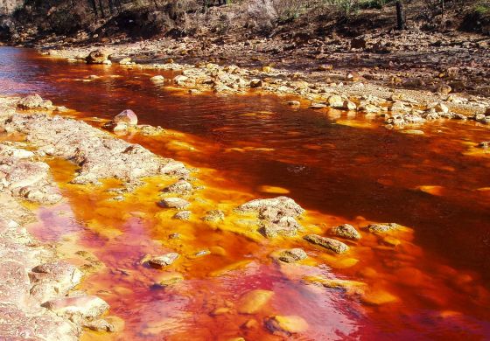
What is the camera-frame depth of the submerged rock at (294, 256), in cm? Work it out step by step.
Opposite edges: (277, 258), (306, 253)
True size parallel to the image plane ~ 28.3 cm
Size in the image = sqrt((306 - 277)**2 + (258 - 253)**2) = 29 px
Focal length ~ 450 px
Distance from the camera = focal length * true size / size in the image = 450 * 28.3 / 29 = 439.1 cm
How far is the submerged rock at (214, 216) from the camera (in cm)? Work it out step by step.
Opposite edges: (202, 217), (224, 215)
True size parallel to the image plane ~ 25.0 cm
Size in the image = sqrt((224 - 202)**2 + (217 - 215)**2) = 22 px
Distance from the camera = focal length * true size / size in the image = 450 * 25.0 / 22 = 511.4 cm
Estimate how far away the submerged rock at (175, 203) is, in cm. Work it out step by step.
Opposite edges: (158, 201), (190, 204)
True size parallel to the image plane ~ 38.3 cm
Size in the image = sqrt((190 - 158)**2 + (204 - 201)**2) = 32 px
Distance from the camera = focal length * true size / size in the image = 450 * 38.3 / 32 = 538.6 cm
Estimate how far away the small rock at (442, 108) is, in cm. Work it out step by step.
Opposite edges: (434, 107), (448, 109)
True size parallel to the image plane ~ 36.1 cm
Size in the image = sqrt((448 - 434)**2 + (109 - 107)**2) = 14 px
Distance from the camera = focal length * true size / size in the image = 450 * 36.1 / 14 = 1160.4 cm
